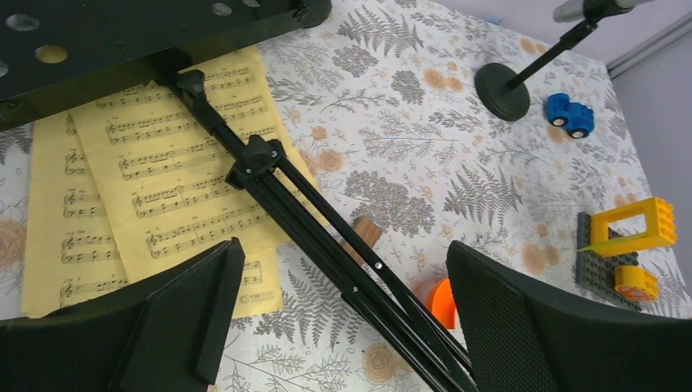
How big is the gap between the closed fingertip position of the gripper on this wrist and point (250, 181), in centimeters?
20.6

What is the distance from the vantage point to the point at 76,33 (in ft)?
1.040

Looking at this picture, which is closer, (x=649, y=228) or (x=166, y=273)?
(x=166, y=273)

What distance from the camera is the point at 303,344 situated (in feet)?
1.157

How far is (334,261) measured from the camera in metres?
0.332

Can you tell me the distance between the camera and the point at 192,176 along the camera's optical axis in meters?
0.365

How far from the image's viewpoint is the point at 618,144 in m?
0.712

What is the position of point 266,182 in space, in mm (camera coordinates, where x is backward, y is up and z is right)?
(-346, 17, -80)

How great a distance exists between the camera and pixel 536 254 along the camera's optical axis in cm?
51.9

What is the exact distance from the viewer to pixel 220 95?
16.07 inches

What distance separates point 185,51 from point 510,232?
471 mm

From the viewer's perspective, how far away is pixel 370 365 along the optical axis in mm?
371

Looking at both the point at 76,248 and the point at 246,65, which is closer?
the point at 76,248

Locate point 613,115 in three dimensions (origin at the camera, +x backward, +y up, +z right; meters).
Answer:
(-0.743, 0.180, 0.569)

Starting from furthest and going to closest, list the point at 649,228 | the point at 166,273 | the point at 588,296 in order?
the point at 588,296 > the point at 649,228 > the point at 166,273

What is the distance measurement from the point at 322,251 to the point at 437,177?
9.32 inches

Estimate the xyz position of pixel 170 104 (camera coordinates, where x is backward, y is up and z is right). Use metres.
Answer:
(-0.383, 0.105, -0.194)

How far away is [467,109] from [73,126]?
521mm

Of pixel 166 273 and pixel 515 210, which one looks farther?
pixel 515 210

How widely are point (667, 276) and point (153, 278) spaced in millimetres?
827

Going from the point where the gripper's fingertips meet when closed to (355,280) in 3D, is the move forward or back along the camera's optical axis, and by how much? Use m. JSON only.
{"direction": "forward", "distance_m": 0.181}

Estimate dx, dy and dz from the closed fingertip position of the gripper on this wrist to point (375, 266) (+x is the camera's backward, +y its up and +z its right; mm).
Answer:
(-185, -45, 29)

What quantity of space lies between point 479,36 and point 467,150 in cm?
26.6

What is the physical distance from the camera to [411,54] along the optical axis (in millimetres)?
563

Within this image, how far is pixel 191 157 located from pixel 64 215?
12.2 centimetres

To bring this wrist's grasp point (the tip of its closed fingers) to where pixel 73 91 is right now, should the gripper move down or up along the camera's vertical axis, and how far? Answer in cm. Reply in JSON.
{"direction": "up", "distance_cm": 10.2}

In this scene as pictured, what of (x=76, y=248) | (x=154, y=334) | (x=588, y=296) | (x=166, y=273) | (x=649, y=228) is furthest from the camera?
(x=588, y=296)
